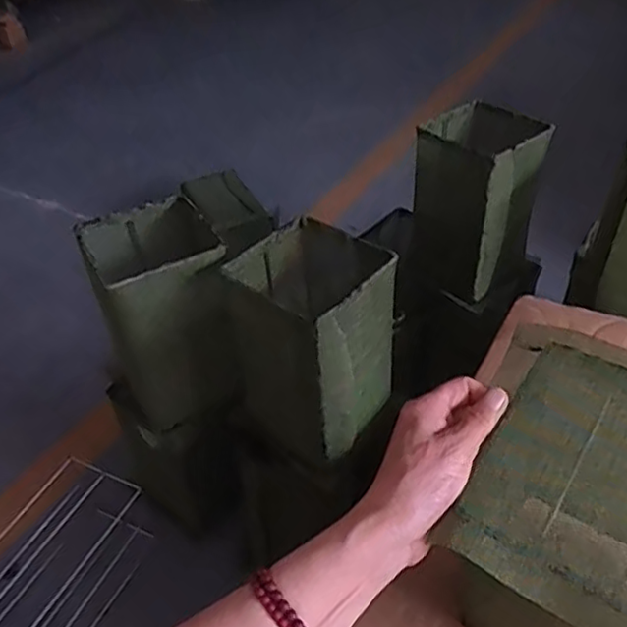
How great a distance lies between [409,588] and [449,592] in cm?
3.6

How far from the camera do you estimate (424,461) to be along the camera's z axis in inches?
14.72

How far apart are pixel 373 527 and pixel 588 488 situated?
0.13 meters

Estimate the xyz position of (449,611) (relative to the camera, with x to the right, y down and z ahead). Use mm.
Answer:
(120, 263, 559)

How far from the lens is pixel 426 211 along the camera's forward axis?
3.212 feet

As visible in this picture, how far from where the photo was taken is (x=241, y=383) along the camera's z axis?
2.740 ft

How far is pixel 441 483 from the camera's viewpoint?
1.212 ft

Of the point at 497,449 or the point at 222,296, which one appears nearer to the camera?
the point at 497,449

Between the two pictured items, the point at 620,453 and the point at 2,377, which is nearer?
the point at 620,453

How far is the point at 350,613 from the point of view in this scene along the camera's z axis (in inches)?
14.17

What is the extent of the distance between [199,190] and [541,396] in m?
1.27

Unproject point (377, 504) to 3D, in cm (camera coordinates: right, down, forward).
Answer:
(3.7, 11.0, 36.6)

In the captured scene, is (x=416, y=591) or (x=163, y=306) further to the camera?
(x=163, y=306)

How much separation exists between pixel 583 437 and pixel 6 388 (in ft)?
4.44

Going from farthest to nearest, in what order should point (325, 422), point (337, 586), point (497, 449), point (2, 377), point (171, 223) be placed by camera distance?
point (2, 377) → point (171, 223) → point (325, 422) → point (497, 449) → point (337, 586)

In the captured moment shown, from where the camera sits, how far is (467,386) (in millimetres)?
424

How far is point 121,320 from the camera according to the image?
2.398 ft

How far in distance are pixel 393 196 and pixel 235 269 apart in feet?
3.79

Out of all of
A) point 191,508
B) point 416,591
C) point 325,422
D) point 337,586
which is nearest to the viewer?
point 337,586

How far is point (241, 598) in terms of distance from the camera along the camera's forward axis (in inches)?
13.78

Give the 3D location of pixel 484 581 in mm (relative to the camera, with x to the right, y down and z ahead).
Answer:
(150, 235, 555)

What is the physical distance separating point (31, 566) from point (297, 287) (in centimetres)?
55.9

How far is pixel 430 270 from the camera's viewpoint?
1.00 metres
